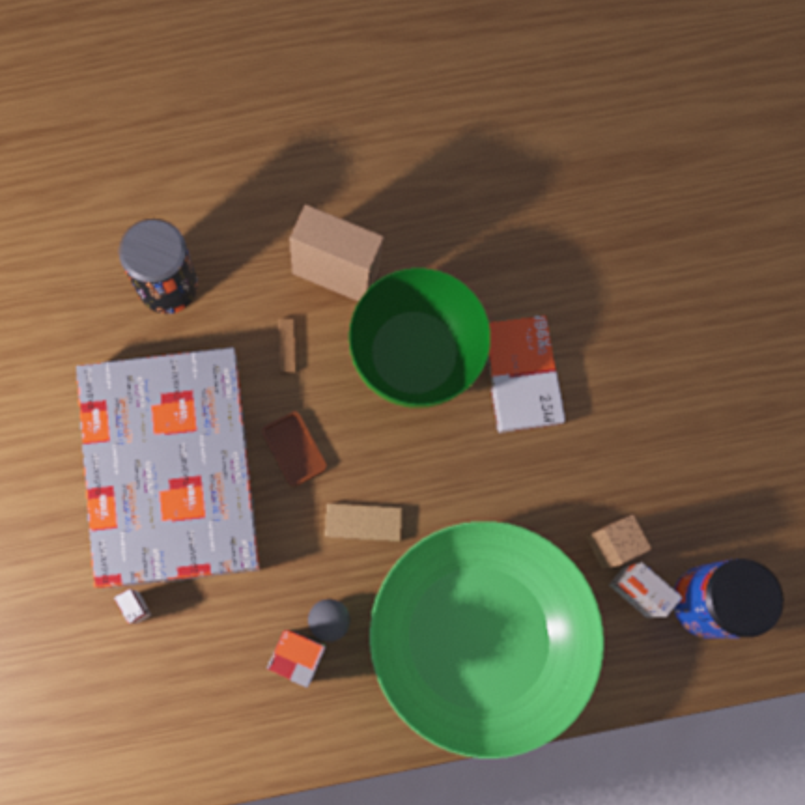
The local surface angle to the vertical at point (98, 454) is 90 degrees.
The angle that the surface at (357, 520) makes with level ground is 0 degrees.
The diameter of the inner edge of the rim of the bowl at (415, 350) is 14 centimetres.
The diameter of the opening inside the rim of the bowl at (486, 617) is 22 centimetres.
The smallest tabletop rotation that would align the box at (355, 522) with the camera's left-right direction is 3 degrees.
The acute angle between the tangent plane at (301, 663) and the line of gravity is 90 degrees.
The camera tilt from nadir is 12 degrees.
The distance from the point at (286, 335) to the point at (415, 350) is 14 centimetres.
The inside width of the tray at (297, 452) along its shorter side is 4 centimetres.
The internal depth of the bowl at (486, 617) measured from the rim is 5 centimetres.
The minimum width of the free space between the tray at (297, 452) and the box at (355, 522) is 3 centimetres.
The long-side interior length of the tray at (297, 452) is 6 centimetres.
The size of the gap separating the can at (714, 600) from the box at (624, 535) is 5 centimetres.
